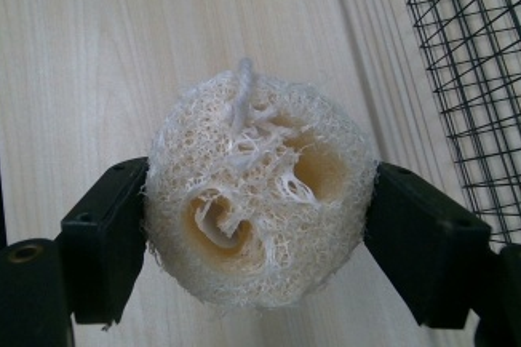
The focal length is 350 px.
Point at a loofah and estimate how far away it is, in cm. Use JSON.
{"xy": [262, 165], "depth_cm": 7.3}
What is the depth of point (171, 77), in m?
0.197
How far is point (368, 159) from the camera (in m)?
0.078
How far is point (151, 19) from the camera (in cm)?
20.3
